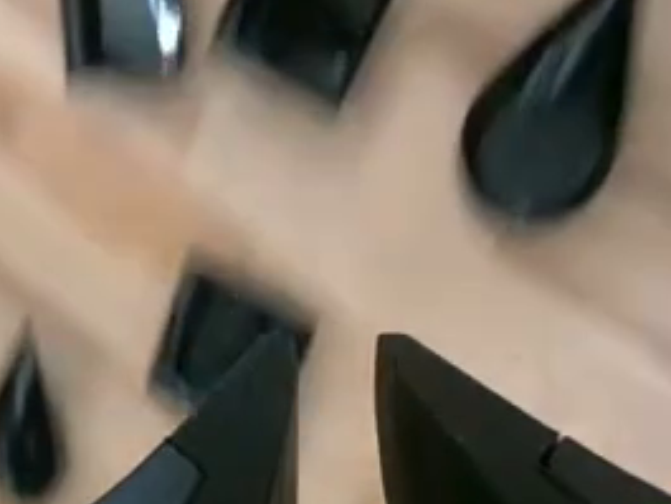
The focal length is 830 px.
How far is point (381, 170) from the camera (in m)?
0.310
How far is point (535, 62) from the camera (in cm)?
26.6
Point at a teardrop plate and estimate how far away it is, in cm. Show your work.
Pixel: (558, 107)
Opposite edges: (532, 46), (619, 133)
Span in pixels = sqrt((619 - 532)**2 + (133 - 46)**2) = 123 px
True span ~ 3.9 cm
Distance from the camera = focal length * true span / span in pixels = 830 * 3.9 / 123 = 26.3 cm
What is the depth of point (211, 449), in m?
0.073
